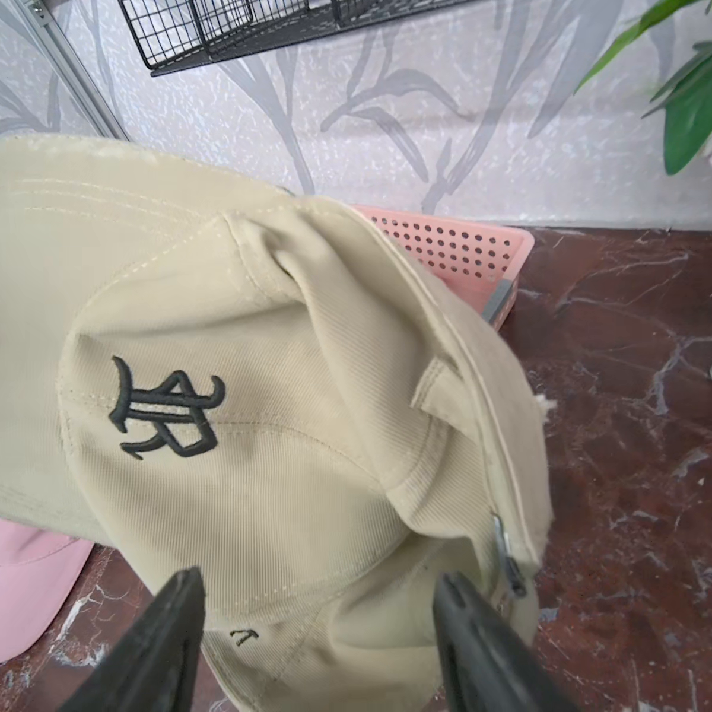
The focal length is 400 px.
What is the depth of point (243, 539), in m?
0.15
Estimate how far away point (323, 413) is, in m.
0.14
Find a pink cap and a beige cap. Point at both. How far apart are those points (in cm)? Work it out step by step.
Pink cap: pixel (10, 597), depth ≈ 40.8 cm
Beige cap: pixel (228, 394), depth ≈ 14.8 cm
Difference in the image plane ≈ 35.3 cm
Depth difference = 40.8 − 14.8 = 26.0 cm
Distance = √(difference in the image plane² + depth difference²) = √(35.3² + 26.0²) = 43.8 cm
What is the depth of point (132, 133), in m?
0.77
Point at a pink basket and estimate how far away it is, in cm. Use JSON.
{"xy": [473, 253], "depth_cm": 44.5}
